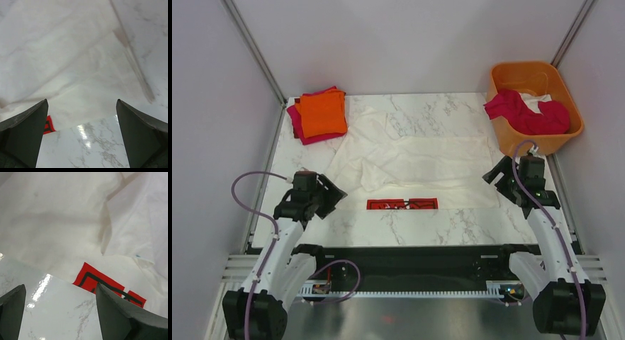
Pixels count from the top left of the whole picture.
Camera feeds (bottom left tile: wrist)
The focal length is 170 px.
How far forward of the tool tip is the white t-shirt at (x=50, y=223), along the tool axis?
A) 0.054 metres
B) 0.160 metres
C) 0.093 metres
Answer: C
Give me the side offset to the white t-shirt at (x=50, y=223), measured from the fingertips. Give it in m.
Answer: left: 0.012 metres
